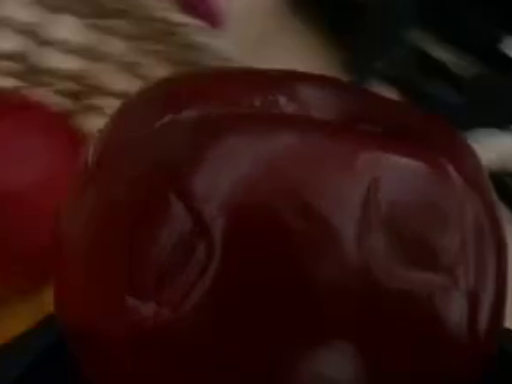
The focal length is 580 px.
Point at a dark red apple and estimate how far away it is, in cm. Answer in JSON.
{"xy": [284, 272], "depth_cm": 7.8}
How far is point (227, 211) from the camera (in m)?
0.077
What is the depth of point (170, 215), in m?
0.078
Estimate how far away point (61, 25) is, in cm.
23.5
